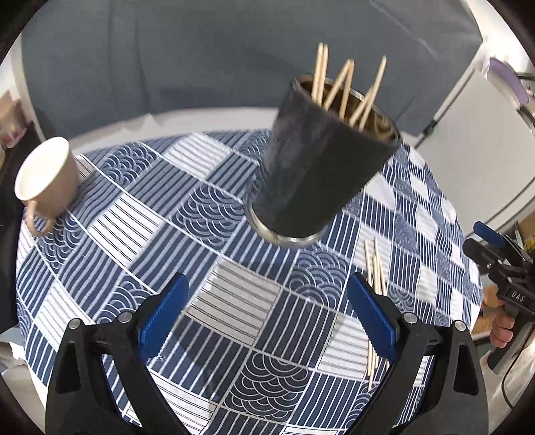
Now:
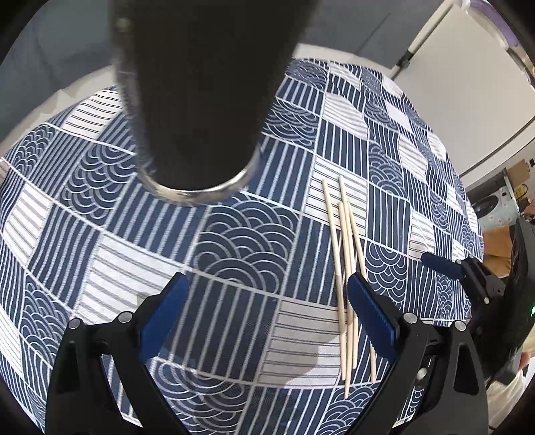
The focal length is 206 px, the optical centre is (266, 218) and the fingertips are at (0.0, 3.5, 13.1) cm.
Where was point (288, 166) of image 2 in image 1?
[344, 229]
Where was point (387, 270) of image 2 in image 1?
[400, 304]
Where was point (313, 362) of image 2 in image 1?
[351, 358]
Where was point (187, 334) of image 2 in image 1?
[279, 332]
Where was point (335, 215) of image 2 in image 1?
[370, 264]
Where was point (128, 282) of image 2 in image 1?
[240, 293]
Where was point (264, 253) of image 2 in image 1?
[329, 284]
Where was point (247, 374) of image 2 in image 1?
[311, 362]
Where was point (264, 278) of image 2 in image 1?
[329, 300]
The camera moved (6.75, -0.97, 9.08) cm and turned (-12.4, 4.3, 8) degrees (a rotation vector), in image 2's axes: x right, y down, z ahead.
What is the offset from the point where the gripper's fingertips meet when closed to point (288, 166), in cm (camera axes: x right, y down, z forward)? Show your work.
Match in image 1: (344, 229)
Lens distortion: too large to triangulate
Estimated depth: about 19.6 cm
Right of the camera = (x - centre x) * depth / focal length = (288 - 266) * 19.6 / 206 = 2.1 cm
Down from the camera = (y - centre y) * depth / focal length = (166 - 218) * 19.6 / 206 = -4.9 cm
Offset = (right, down, depth) - fingertips = (2.1, -4.9, 19.6) - (0.0, 3.5, 13.1) = (2.1, -8.4, 6.5) cm
Between the fingers? no
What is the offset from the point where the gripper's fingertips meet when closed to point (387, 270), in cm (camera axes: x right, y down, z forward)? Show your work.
Match in image 1: (400, 304)
Lens distortion: too large to triangulate
Estimated depth: about 18.8 cm
Right of the camera: about 13.0 cm
Down from the camera: about 5.6 cm
Offset = (right, down, depth) - fingertips = (13.0, 5.6, 18.8) - (0.0, 3.5, 13.1) = (13.0, 2.1, 5.7) cm
Between the fingers? no
